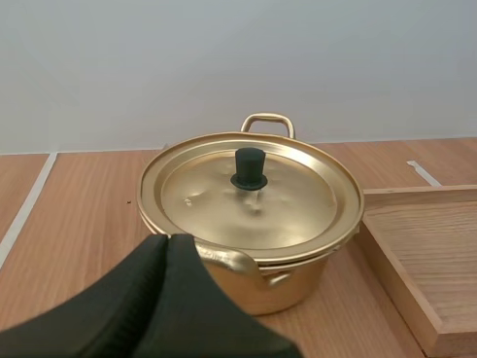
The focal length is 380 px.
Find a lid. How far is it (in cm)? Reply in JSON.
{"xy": [269, 196], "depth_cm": 26.8}
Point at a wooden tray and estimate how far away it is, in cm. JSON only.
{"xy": [438, 245], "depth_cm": 32.3}
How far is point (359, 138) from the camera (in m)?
0.516
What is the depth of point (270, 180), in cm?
28.6
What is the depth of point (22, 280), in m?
0.300
